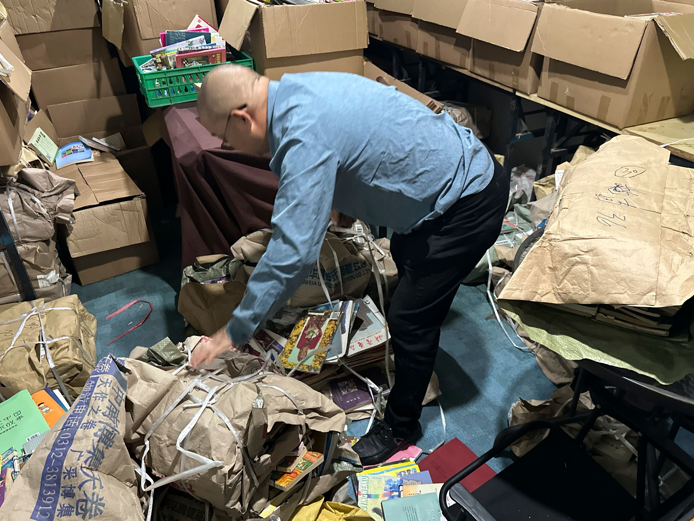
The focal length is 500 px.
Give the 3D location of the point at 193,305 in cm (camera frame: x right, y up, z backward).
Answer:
(-62, -18, -201)

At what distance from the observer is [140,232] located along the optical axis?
2514mm

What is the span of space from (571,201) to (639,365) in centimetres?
36

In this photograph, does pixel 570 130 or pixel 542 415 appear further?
pixel 570 130

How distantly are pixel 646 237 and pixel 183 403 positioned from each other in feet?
3.45

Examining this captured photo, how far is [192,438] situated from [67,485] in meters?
0.28

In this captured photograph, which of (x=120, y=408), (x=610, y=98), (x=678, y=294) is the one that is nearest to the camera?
(x=678, y=294)

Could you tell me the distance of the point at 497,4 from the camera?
2.43 m

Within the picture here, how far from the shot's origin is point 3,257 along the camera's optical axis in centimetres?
203

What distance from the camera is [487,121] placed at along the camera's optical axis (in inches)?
125

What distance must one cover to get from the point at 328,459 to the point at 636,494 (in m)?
0.85

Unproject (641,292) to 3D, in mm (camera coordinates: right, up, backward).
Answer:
(522, -56, -898)

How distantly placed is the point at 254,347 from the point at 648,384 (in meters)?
1.19

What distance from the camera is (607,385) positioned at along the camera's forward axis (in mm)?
1600

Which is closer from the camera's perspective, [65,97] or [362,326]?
[362,326]

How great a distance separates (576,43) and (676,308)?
5.13 ft

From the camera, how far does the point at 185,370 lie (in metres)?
1.33

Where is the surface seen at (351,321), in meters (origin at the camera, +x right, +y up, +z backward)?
(0.01, -0.22, -1.76)

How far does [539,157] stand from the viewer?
262cm

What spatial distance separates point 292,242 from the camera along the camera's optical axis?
1124 millimetres

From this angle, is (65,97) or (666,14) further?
(65,97)

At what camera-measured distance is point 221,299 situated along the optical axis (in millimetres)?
1951

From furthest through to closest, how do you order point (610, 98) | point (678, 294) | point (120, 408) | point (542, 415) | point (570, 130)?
point (570, 130), point (610, 98), point (542, 415), point (120, 408), point (678, 294)
